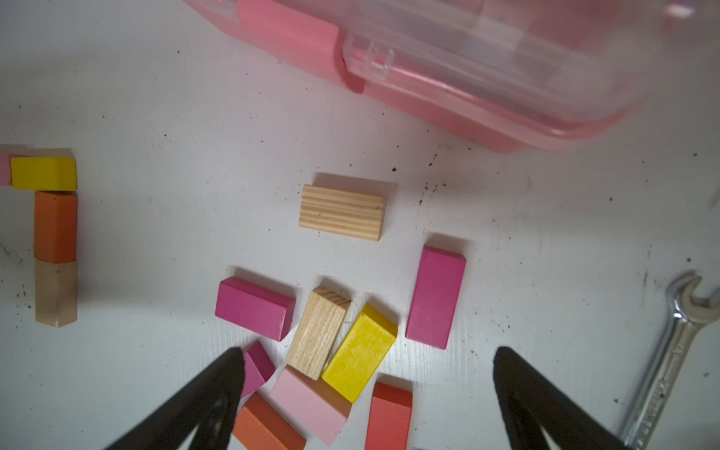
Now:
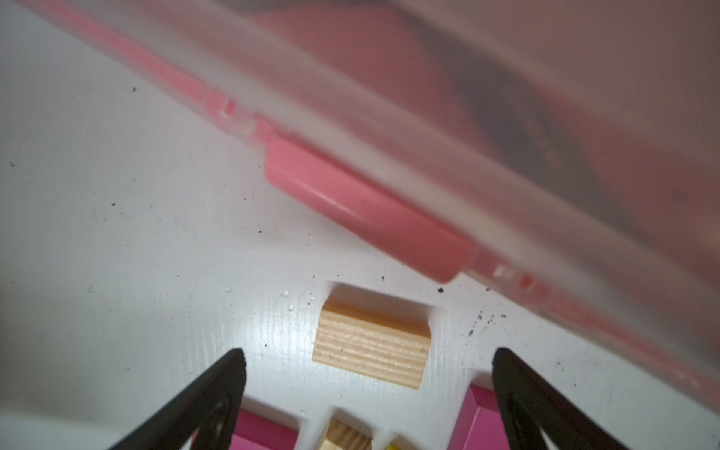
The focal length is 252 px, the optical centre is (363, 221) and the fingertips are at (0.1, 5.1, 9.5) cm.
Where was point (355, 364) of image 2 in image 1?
[330, 225]
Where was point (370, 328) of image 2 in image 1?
[338, 194]
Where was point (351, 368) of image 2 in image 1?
[327, 228]
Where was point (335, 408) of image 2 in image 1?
[321, 277]
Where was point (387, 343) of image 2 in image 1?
[352, 205]
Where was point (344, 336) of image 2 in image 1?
[320, 203]
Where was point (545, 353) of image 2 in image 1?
[481, 212]
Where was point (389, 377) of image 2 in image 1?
[356, 233]
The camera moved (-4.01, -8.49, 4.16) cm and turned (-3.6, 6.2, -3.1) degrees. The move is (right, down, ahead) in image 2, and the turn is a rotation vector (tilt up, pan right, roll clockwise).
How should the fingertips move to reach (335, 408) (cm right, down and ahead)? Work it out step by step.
Same point in image 1: (321, 277)
Lens distortion: small
Without the rotation = (321, 277) rotated by (3.6, -6.2, 3.1) degrees = (290, 259)
Parallax in y = 259 - 408 = -149 px
Pixels from centre = 259 - 221 = 38 px
Depth = (focal length * move down - pixels from centre * move ahead) / parallax = (252 * (-8.49) - 38 * 4.16) / (-149) = (-2139.48 - 158.08) / (-149) = -2297.56 / (-149) = 15.4 cm
Right of the camera ~ -1.8 cm
Down from the camera ~ 10.7 cm
From the fingertips = (right, down, depth) - fingertips = (-1.8, 10.7, 15.4) - (0.1, 5.1, 9.5) = (-1.9, 5.6, 5.9) cm
Between the fingers? no
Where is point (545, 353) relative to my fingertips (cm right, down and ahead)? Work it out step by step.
Same point in image 1: (481, 212)
Lens distortion: small
Without the rotation = (481, 212) rotated by (3.6, -6.2, 3.1) degrees = (450, 202)
Parallax in y = 202 - 353 = -151 px
Pixels from centre = 202 - 221 = -19 px
Depth = (focal length * move down - pixels from centre * move ahead) / parallax = (252 * (-8.49) - (-19) * 4.16) / (-151) = (-2139.48 - (-79.04)) / (-151) = -2060.44 / (-151) = 13.6 cm
Right of the camera ~ 9.8 cm
Down from the camera ~ 6.6 cm
From the fingertips = (right, down, depth) - fingertips = (9.8, 6.6, 13.6) - (0.1, 5.1, 9.5) = (9.7, 1.5, 4.1) cm
Between the fingers? no
